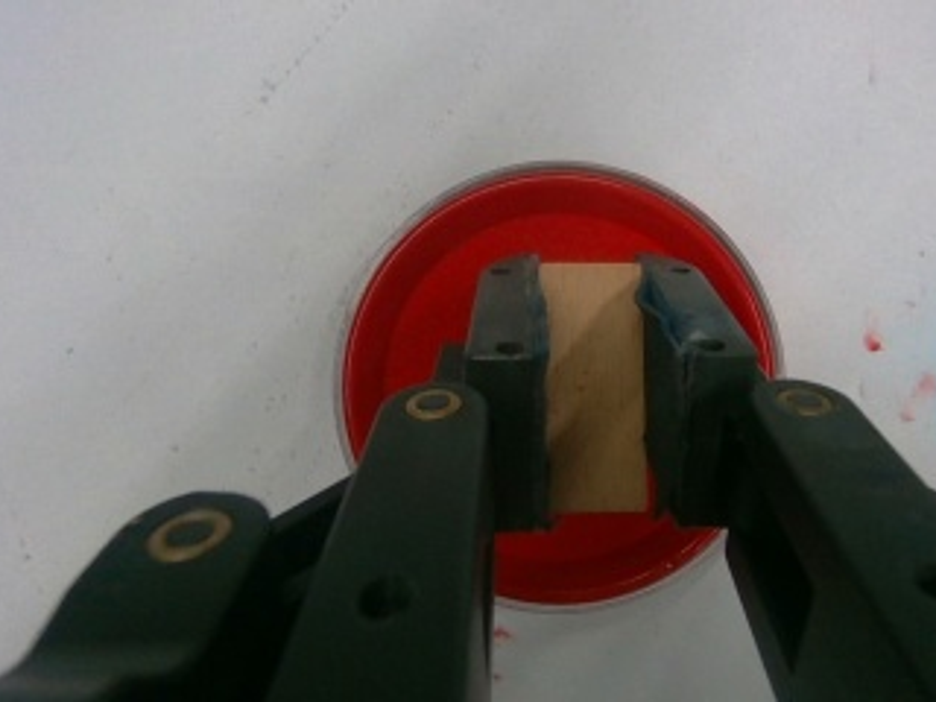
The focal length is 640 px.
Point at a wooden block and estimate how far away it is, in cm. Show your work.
Position in the image: (598, 460)
Edges: (589, 265), (601, 510)
Size in the image = sqrt((601 - 589)^2 + (510 - 265)^2) = 245 px
Physical size: about 4.0 cm
Distance from the camera = focal length * physical size / size in the image = 640 * 4.0 / 245 = 10.4 cm
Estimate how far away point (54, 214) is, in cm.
13.1
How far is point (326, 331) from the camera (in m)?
0.13
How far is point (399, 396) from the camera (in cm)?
7.9
